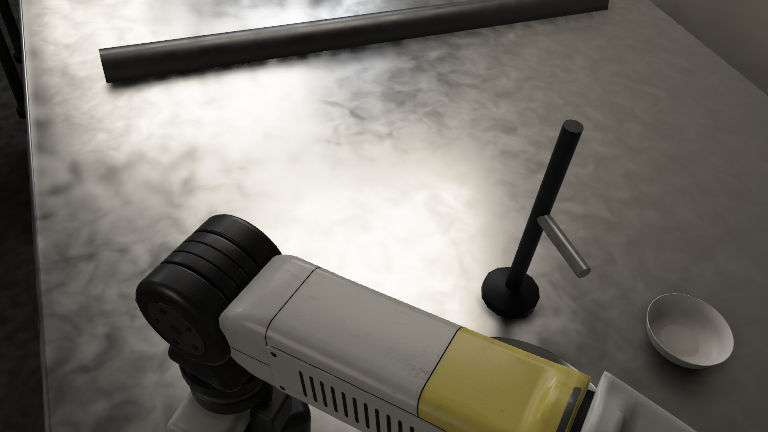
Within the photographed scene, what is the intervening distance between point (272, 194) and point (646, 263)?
2.358 ft

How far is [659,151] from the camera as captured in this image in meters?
1.453

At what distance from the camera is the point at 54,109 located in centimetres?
137.5

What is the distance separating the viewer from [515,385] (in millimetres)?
331

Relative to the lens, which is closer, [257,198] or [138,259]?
[138,259]

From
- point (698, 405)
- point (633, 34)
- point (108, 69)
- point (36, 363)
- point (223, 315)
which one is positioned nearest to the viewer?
point (223, 315)

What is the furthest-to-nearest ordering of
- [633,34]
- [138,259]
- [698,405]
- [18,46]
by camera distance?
[18,46]
[633,34]
[138,259]
[698,405]

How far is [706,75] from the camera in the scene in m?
1.682

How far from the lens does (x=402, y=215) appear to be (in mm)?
1252

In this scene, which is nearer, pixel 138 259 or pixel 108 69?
pixel 138 259

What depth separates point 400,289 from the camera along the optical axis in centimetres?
113.2

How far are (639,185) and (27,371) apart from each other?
68.72 inches

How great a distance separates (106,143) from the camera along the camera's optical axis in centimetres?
131.8

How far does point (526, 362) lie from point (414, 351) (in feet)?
0.192

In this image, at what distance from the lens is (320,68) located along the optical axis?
1558mm

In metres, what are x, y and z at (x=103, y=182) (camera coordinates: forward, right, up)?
(1.244, -0.534, 0.064)

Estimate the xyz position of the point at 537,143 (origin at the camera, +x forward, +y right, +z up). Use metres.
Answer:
(1.435, 0.337, 0.159)

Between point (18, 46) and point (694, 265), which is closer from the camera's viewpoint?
point (694, 265)

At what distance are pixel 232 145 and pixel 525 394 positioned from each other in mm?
1114

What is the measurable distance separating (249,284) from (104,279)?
0.798m

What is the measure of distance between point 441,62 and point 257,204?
25.46 inches

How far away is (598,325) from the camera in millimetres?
1116

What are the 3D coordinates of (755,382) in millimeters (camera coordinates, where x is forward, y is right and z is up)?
(1065, 605, -271)
